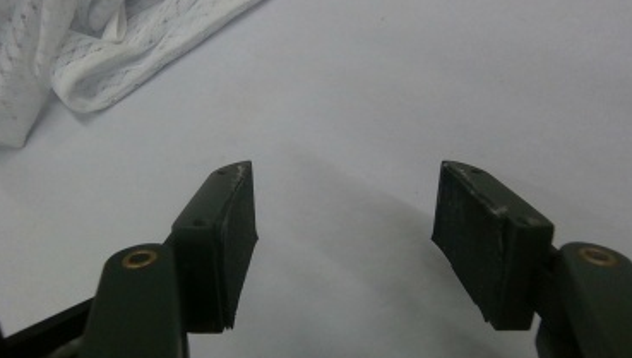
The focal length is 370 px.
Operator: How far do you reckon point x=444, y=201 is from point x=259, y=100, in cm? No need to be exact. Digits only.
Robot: 10
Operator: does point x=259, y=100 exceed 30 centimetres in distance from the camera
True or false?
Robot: false
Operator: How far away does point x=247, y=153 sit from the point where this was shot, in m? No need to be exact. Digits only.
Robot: 0.15
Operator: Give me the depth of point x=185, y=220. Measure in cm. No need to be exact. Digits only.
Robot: 7
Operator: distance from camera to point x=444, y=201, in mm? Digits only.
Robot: 95
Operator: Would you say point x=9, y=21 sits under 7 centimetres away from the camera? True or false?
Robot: false
